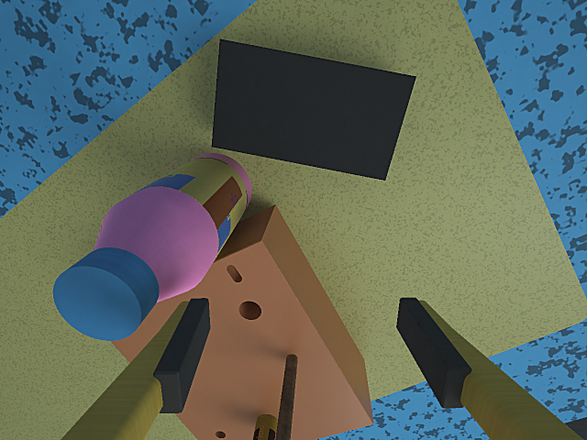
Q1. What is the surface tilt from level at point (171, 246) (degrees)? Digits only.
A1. 66

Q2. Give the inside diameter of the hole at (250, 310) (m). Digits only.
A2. 0.014

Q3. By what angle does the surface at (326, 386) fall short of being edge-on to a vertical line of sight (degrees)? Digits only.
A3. 90

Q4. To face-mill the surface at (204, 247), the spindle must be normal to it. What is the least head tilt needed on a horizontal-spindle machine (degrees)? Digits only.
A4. 22

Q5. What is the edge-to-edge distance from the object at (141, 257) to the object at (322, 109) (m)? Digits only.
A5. 0.012

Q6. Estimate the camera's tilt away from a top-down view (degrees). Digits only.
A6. 23

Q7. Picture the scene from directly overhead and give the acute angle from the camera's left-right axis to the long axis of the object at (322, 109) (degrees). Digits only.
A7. 10

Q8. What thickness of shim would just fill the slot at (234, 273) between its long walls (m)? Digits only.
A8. 0.006

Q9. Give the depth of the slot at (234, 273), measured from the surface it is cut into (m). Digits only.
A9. 0.005

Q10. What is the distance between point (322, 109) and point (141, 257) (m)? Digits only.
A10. 0.114

